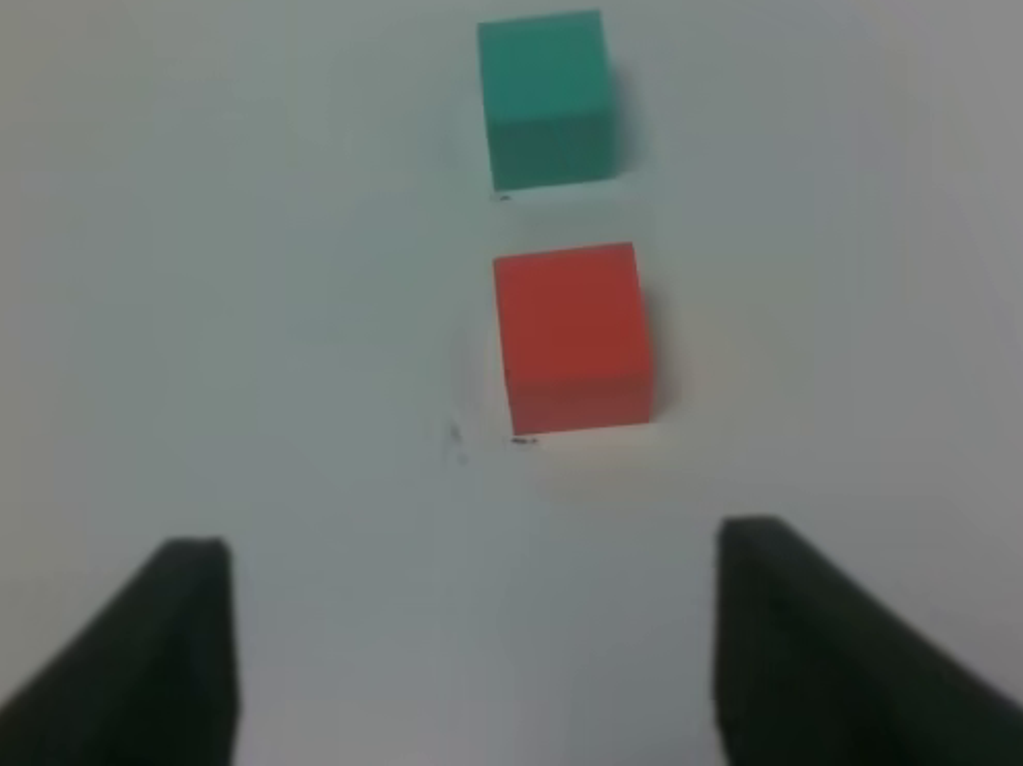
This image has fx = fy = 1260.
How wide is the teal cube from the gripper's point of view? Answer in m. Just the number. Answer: 0.040
